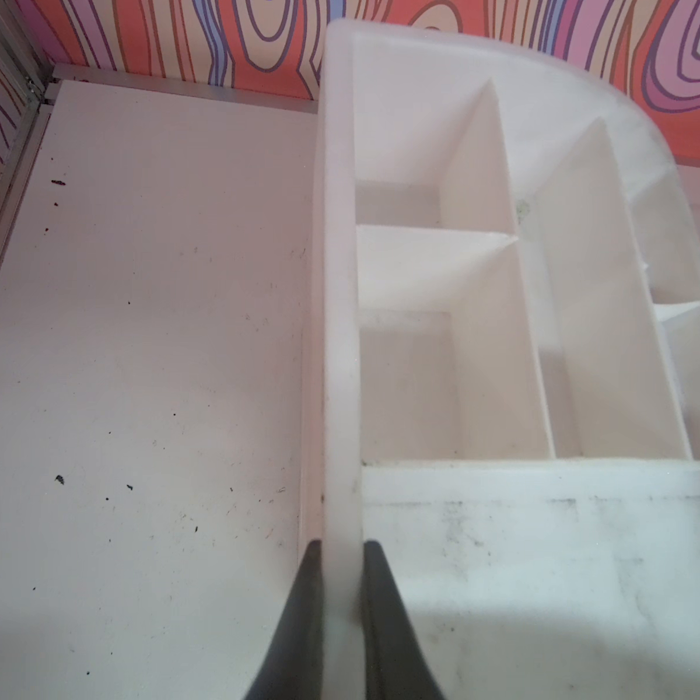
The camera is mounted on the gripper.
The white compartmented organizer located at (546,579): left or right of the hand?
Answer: Right
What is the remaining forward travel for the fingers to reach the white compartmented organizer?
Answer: Around 29 mm
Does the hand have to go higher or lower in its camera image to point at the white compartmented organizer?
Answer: Down
